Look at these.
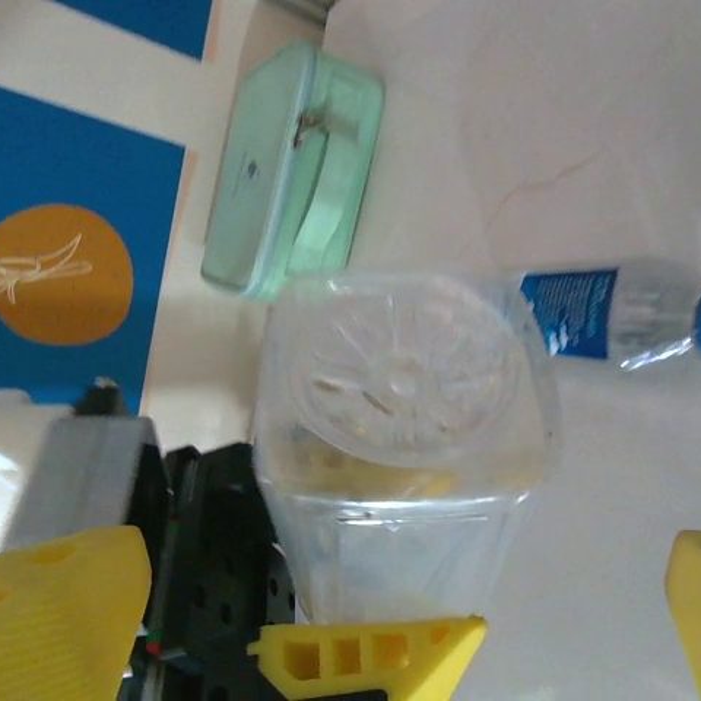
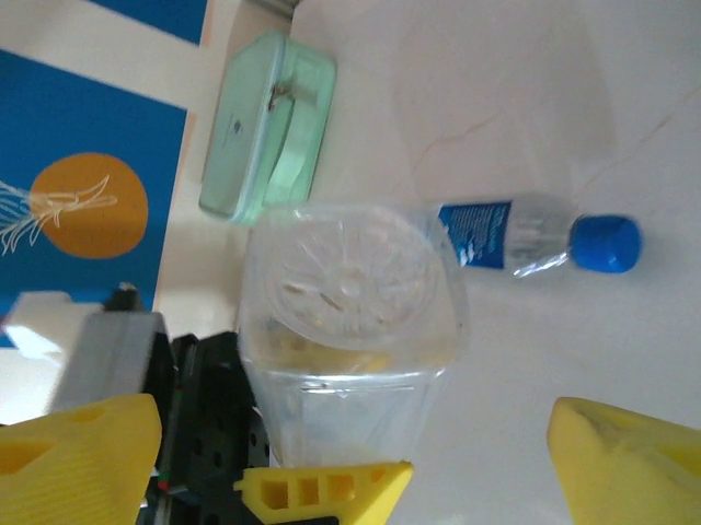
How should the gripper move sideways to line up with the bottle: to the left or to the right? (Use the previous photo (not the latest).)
right
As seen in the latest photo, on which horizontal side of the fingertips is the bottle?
right
